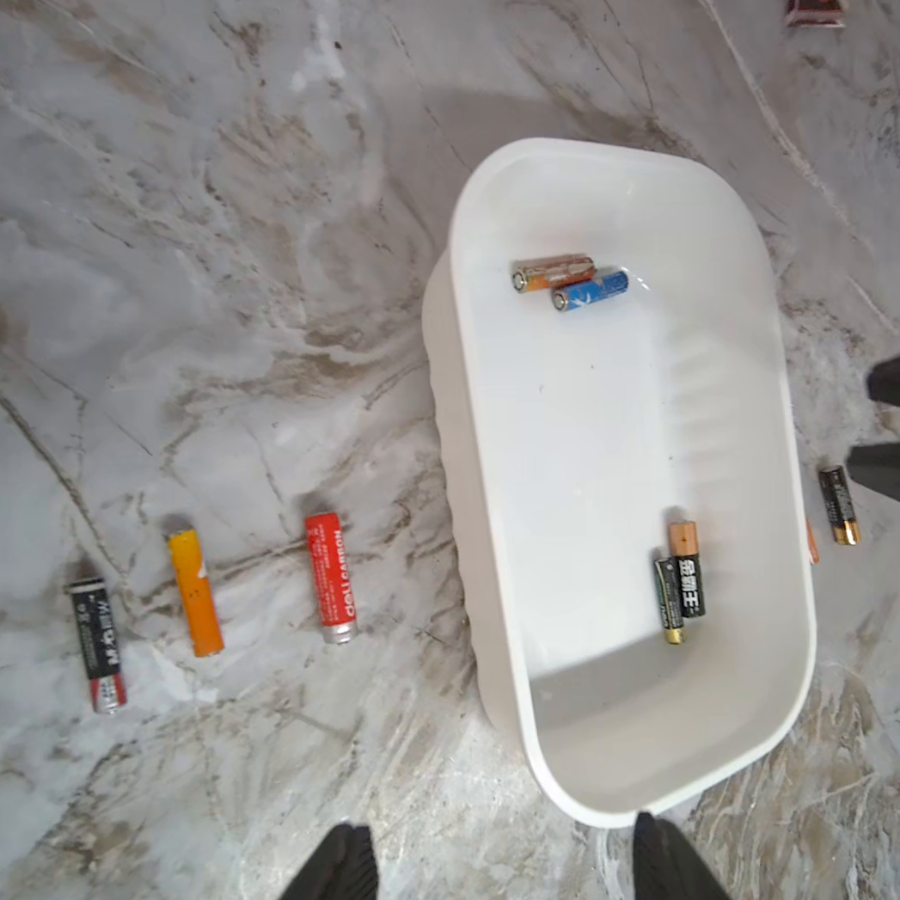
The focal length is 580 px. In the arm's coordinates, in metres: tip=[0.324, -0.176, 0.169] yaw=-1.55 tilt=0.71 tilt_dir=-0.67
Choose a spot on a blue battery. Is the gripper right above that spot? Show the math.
Blue battery: at (588, 292)
Spot straight below the gripper: (318, 677)
Error right in the image ≈ 0.126 m
Error up in the image ≈ 0.168 m
Image right, in the arm's axes = (cos(yaw), sin(yaw)) = (cos(-1.55), sin(-1.55)) = (0.021, -1.000)
Image up, in the arm's axes = (-sin(yaw), cos(yaw)) = (1.000, 0.021)
Move = error right · image right + error up · image up = 0.126 · (0.021, -1.000) + 0.168 · (1.000, 0.021) = (0.171, -0.122) m
New position = tip + move = (0.324, -0.176) + (0.171, -0.122) = (0.495, -0.298) m
Length of the move = √(0.171² + (-0.122)²) = 0.210 m
Lined up (within 0.02 m)? 0.210 ≥ 0.02, so no
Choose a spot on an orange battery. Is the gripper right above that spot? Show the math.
Orange battery: at (186, 547)
Spot straight below the gripper: (318, 677)
Error right in the image ≈ -0.048 m
Error up in the image ≈ 0.050 m
Image right, in the arm's axes = (cos(yaw), sin(yaw)) = (cos(-1.55), sin(-1.55)) = (0.021, -1.000)
Image up, in the arm's axes = (-sin(yaw), cos(yaw)) = (1.000, 0.021)
Move = error right · image right + error up · image up = -0.048 · (0.021, -1.000) + 0.050 · (1.000, 0.021) = (0.049, 0.049) m
New position = tip + move = (0.324, -0.176) + (0.049, 0.049) = (0.373, -0.127) m
Length of the move = √(0.049² + 0.049²) = 0.069 m
Lined up (within 0.02 m)? 0.069 ≥ 0.02, so no
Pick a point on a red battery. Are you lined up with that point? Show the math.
Red battery: at (324, 535)
Spot straight below the gripper: (318, 677)
Error right in the image ≈ -0.001 m
Error up in the image ≈ 0.054 m
Image right, in the arm's axes = (cos(yaw), sin(yaw)) = (cos(-1.55), sin(-1.55)) = (0.021, -1.000)
Image up, in the arm's axes = (-sin(yaw), cos(yaw)) = (1.000, 0.021)
Move = error right · image right + error up · image up = -0.001 · (0.021, -1.000) + 0.054 · (1.000, 0.021) = (0.054, 0.002) m
New position = tip + move = (0.324, -0.176) + (0.054, 0.002) = (0.378, -0.174) m
Length of the move = √(0.054² + 0.002²) = 0.054 m
Lined up (within 0.02 m)? 0.054 ≥ 0.02, so no
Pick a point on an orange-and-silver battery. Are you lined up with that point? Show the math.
Orange-and-silver battery: at (536, 274)
Spot straight below the gripper: (318, 677)
Error right in the image ≈ 0.098 m
Error up in the image ≈ 0.173 m
Image right, in the arm's axes = (cos(yaw), sin(yaw)) = (cos(-1.55), sin(-1.55)) = (0.021, -1.000)
Image up, in the arm's axes = (-sin(yaw), cos(yaw)) = (1.000, 0.021)
Move = error right · image right + error up · image up = 0.098 · (0.021, -1.000) + 0.173 · (1.000, 0.021) = (0.175, -0.094) m
New position = tip + move = (0.324, -0.176) + (0.175, -0.094) = (0.499, -0.270) m
Length of the move = √(0.175² + (-0.094)²) = 0.199 m
Lined up (within 0.02 m)? 0.199 ≥ 0.02, so no
